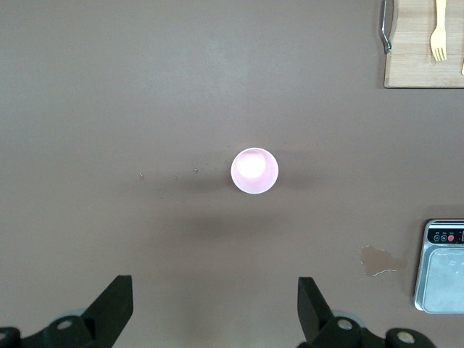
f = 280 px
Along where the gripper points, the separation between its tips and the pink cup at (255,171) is 36.2 centimeters.
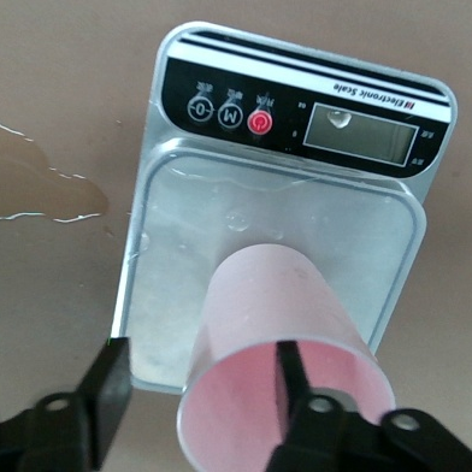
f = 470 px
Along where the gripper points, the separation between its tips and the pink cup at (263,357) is 4.5 centimeters.
